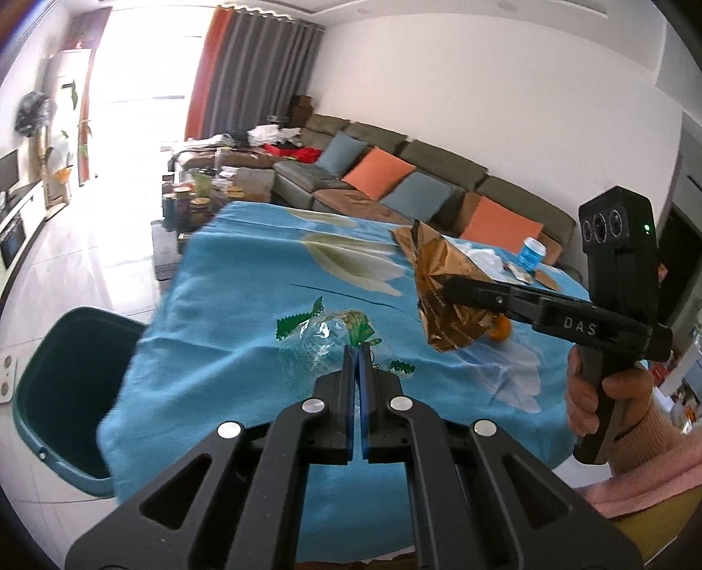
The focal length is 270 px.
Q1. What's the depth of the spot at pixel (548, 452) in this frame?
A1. around 16.0 centimetres

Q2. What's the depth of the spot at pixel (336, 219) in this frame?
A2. around 43.1 centimetres

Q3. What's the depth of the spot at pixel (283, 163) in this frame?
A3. around 205.1 centimetres

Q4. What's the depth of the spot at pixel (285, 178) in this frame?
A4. around 197.1 centimetres

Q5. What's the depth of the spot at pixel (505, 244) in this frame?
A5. around 127.7 centimetres

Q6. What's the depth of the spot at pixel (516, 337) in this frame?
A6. around 29.4 centimetres

